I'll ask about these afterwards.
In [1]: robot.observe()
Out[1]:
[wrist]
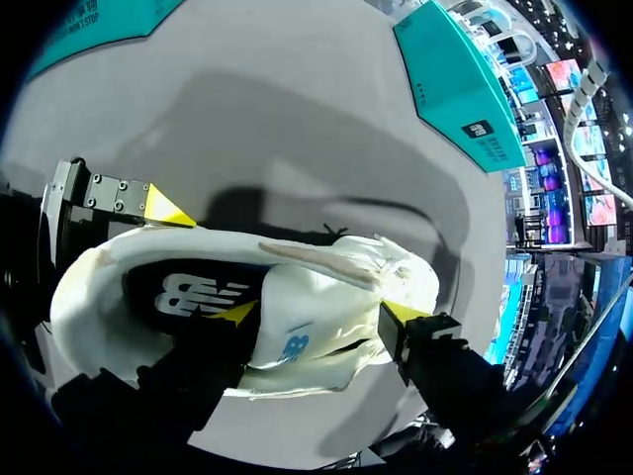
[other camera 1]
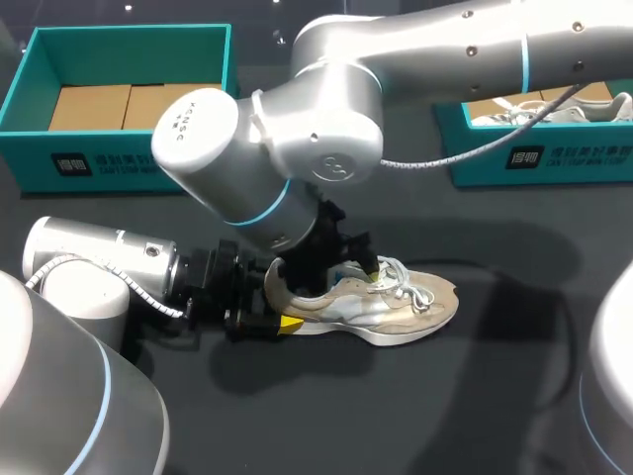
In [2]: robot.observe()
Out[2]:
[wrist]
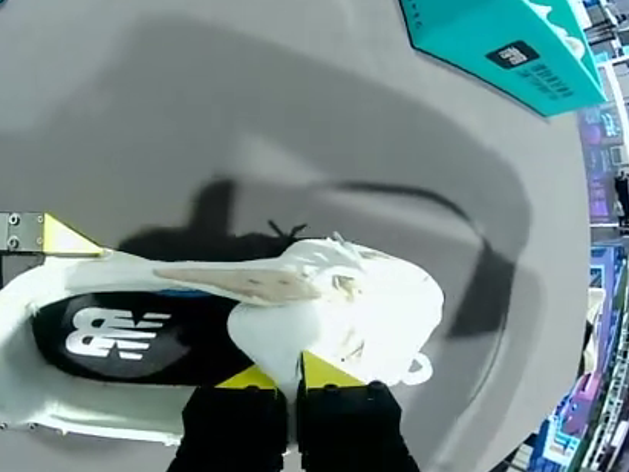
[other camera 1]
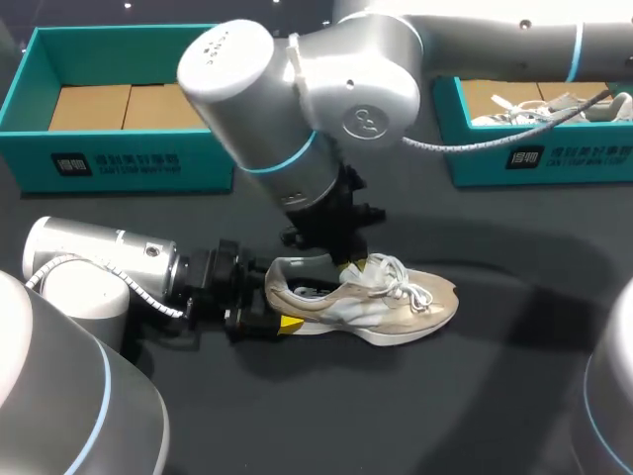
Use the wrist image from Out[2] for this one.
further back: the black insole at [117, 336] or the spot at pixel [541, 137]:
the spot at pixel [541, 137]
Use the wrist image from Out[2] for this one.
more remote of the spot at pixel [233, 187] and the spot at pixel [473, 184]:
the spot at pixel [473, 184]
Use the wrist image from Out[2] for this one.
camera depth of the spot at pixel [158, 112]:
0.192 metres
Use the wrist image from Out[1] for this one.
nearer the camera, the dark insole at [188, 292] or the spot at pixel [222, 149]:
the dark insole at [188, 292]
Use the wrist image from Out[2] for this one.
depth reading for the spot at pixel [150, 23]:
0.185 metres
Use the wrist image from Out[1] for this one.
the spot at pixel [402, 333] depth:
0.079 metres
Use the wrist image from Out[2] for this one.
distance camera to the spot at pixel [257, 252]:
0.222 metres
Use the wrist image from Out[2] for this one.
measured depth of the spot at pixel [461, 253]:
0.318 metres
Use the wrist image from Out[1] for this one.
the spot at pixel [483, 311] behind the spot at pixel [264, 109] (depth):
0.254 metres
